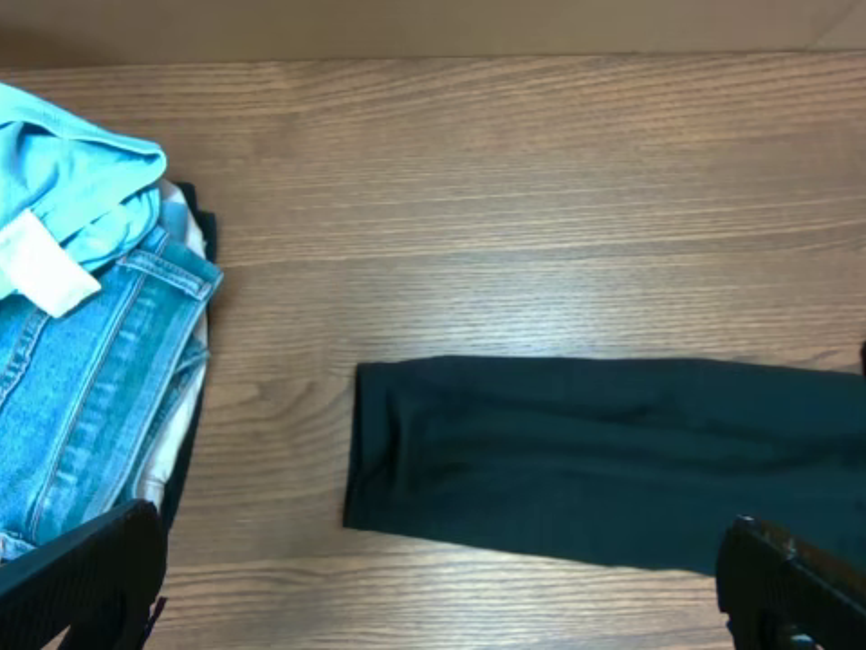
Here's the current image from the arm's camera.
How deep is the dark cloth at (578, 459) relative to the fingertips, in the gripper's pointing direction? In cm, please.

Approx. 27.2 centimeters

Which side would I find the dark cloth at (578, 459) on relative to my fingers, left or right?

Right

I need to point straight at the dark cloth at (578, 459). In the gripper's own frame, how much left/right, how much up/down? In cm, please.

Right: 9.7 centimeters, then down: 20.4 centimeters

